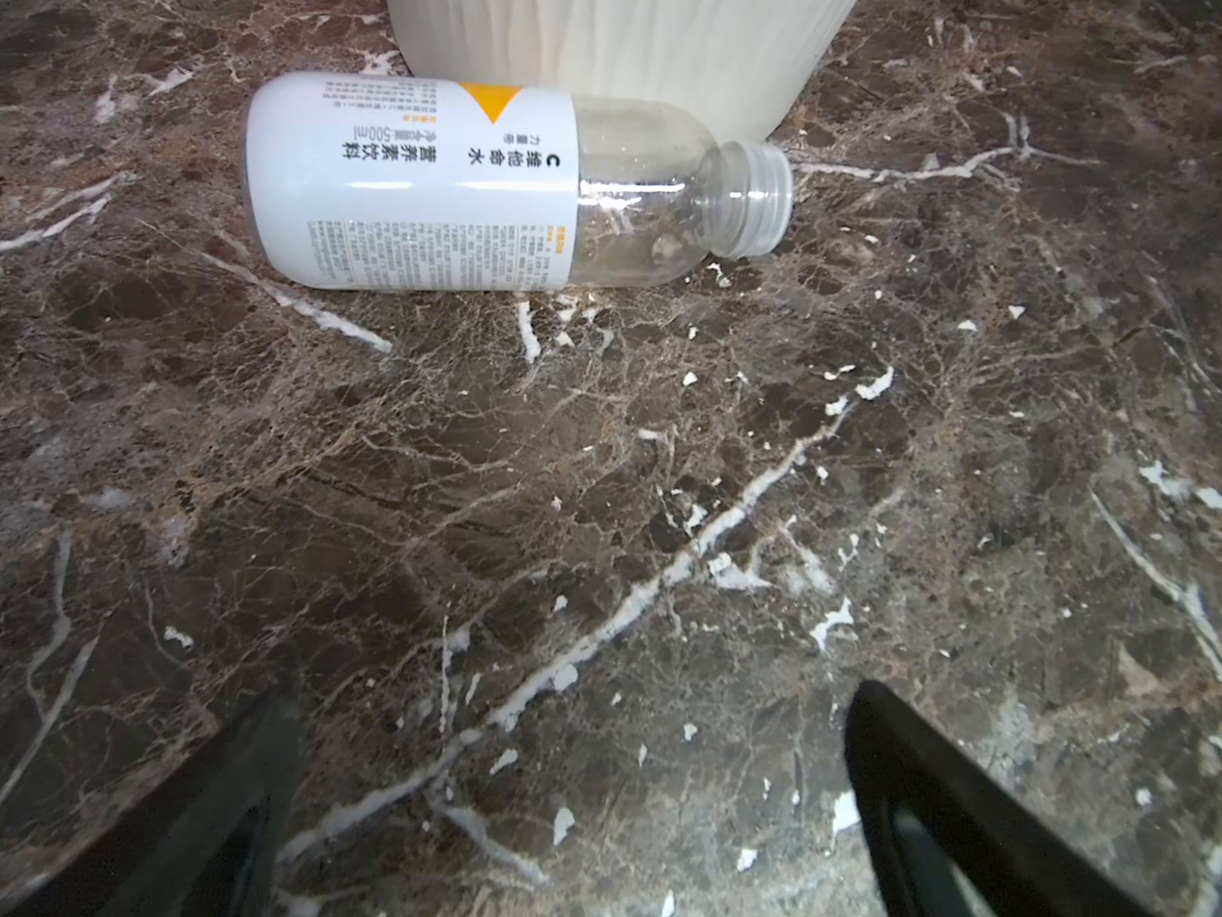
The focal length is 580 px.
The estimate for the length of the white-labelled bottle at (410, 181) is 18.3 centimeters.
